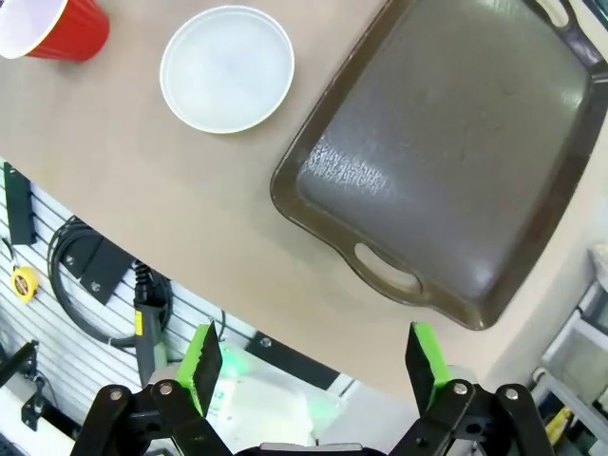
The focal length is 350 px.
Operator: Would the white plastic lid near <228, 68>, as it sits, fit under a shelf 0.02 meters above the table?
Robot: No.
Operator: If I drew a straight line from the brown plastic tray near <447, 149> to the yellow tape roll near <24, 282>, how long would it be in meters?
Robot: 0.688 meters.
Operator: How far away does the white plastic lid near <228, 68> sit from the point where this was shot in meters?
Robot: 0.294 meters.
